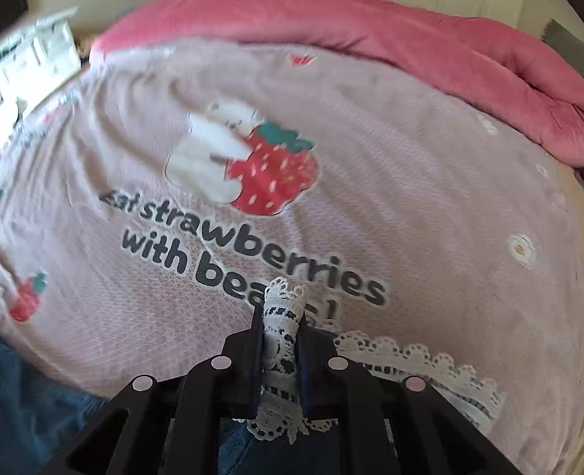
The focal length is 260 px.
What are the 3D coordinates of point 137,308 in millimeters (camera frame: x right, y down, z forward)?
(-105, 47, 146)

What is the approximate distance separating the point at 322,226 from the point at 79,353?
0.691 feet

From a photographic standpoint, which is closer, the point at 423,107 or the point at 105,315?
the point at 105,315

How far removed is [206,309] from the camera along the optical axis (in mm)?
149

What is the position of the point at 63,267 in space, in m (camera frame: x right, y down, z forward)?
(-0.206, 0.023, 0.160)

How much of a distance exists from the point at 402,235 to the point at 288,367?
0.13m

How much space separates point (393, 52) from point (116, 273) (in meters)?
0.49

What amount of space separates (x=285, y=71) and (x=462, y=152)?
247mm

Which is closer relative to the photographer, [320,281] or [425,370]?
[425,370]

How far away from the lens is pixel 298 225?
7.13 inches

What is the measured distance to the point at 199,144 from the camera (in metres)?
0.22

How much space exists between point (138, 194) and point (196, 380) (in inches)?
7.42

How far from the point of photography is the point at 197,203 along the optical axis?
18.9 centimetres

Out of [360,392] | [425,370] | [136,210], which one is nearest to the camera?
[360,392]

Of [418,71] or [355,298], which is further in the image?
[418,71]

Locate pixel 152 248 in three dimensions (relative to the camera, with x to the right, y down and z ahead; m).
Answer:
(-0.103, 0.007, 0.169)

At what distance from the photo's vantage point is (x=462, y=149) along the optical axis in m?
0.23

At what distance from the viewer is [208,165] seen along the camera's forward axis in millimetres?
208

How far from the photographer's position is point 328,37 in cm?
34.1

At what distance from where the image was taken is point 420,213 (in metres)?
0.19

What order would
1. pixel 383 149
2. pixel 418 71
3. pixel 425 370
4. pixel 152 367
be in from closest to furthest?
pixel 425 370
pixel 152 367
pixel 383 149
pixel 418 71

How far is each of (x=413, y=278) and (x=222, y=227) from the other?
141 millimetres

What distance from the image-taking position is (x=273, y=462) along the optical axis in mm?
101
